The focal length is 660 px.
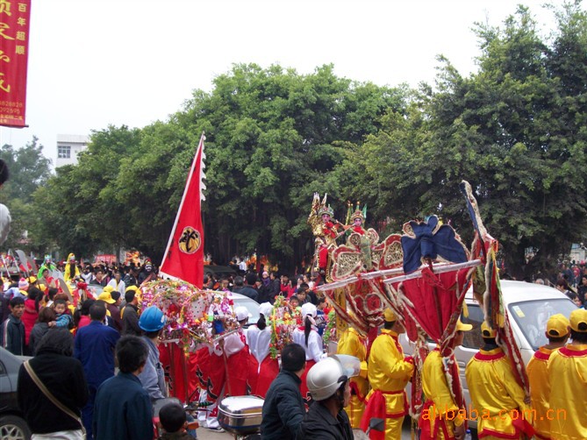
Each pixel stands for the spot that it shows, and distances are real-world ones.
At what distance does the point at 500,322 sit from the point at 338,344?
2550 mm

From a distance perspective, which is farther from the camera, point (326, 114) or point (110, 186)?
point (110, 186)

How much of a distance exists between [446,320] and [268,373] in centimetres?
294

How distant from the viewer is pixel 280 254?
1075 inches

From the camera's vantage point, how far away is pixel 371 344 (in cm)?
728

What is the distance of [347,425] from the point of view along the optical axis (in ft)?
12.7

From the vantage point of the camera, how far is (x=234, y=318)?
828cm

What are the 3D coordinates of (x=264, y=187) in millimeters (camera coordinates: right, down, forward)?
(-1040, -1183, 23594)

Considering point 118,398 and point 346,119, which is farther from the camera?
point 346,119

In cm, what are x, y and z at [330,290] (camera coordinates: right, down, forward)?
(44, 84, 780)

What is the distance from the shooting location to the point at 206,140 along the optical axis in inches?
991

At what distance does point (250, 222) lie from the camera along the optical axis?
86.1 feet

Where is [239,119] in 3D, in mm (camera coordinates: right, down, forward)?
(-2102, -3883, 25376)

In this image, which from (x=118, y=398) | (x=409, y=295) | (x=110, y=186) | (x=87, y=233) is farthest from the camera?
(x=87, y=233)

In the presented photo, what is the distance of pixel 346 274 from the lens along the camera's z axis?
766cm

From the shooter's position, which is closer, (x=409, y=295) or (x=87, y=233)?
(x=409, y=295)

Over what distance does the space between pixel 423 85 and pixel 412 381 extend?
1236 cm

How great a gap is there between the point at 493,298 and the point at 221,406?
8.17 feet

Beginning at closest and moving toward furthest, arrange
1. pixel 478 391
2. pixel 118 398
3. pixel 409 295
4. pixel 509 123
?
pixel 118 398, pixel 478 391, pixel 409 295, pixel 509 123

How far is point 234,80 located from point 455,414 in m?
22.1

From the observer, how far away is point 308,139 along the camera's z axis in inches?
999

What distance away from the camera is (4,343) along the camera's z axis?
28.8 feet

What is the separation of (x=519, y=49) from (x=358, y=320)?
11.6 metres
